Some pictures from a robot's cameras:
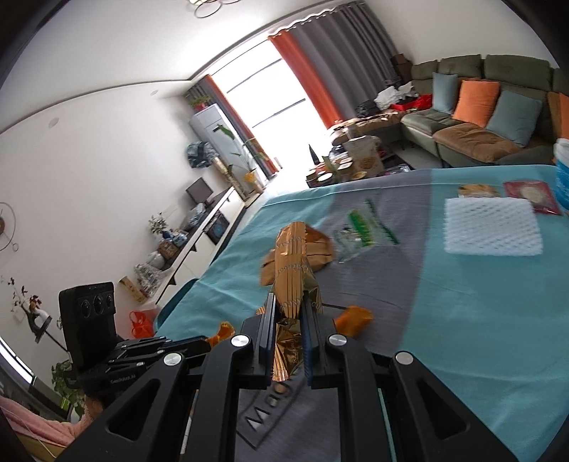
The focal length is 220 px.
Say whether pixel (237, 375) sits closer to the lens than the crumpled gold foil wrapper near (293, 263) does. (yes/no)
Yes.
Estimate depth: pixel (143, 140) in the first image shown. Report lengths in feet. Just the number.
7.1
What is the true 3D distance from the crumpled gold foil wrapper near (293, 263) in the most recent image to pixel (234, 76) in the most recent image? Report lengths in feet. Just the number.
13.9
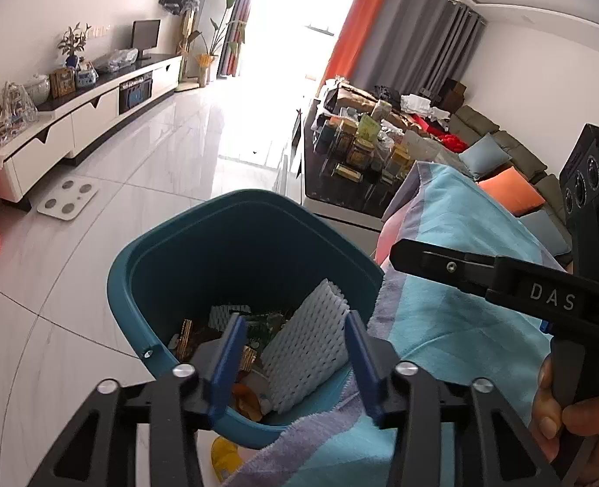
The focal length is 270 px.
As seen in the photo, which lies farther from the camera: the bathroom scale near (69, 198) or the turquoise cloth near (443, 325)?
bathroom scale
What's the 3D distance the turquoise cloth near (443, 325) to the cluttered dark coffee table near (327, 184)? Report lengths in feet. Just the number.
2.6
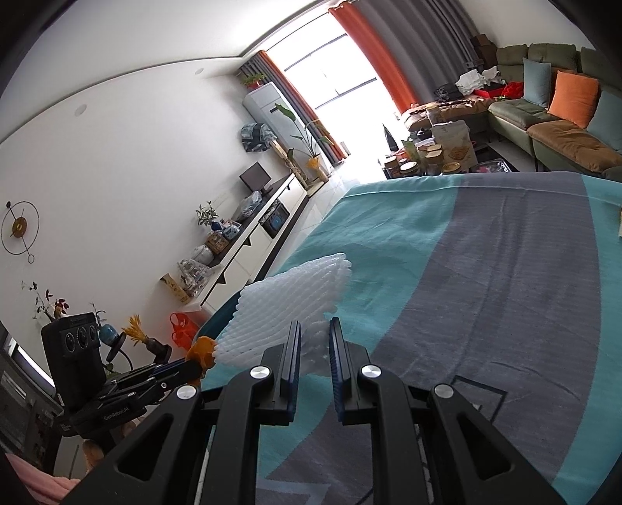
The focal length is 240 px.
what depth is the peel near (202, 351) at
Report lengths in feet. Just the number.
0.6
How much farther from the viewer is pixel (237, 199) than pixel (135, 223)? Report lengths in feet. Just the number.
3.2
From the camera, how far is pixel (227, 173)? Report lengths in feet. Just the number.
8.1
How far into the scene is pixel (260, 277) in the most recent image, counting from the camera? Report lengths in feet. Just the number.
6.8
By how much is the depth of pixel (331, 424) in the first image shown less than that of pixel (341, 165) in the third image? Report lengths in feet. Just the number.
10.8
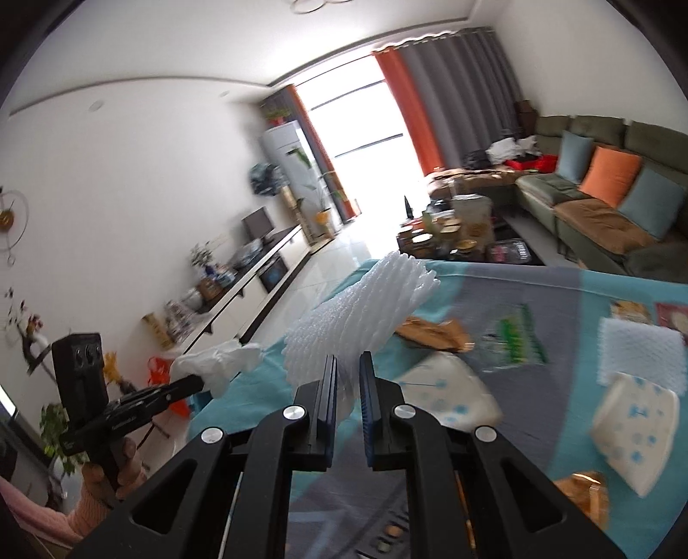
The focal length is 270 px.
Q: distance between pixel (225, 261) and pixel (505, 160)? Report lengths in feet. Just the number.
9.9
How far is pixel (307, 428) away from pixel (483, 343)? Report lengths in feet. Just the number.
0.7
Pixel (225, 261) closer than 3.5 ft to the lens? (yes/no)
No.
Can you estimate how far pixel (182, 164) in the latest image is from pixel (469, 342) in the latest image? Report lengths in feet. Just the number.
9.0
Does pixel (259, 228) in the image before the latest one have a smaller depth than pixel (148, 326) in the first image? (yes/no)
No.
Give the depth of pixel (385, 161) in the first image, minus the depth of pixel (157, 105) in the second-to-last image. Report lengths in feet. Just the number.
-2.2
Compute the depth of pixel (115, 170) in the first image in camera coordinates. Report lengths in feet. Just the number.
5.7
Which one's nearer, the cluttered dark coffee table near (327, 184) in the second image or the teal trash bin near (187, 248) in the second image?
teal trash bin
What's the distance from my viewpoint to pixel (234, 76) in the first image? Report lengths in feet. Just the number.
9.6
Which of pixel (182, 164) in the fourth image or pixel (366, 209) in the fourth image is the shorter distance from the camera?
pixel (182, 164) in the fourth image
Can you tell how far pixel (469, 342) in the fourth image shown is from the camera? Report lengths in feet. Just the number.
0.8
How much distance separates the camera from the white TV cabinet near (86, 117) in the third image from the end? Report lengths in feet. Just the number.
3.5
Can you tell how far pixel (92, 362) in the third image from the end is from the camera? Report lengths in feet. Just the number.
1.9
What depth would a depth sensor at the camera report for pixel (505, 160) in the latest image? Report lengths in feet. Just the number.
6.9
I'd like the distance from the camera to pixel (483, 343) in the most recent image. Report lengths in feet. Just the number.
0.8
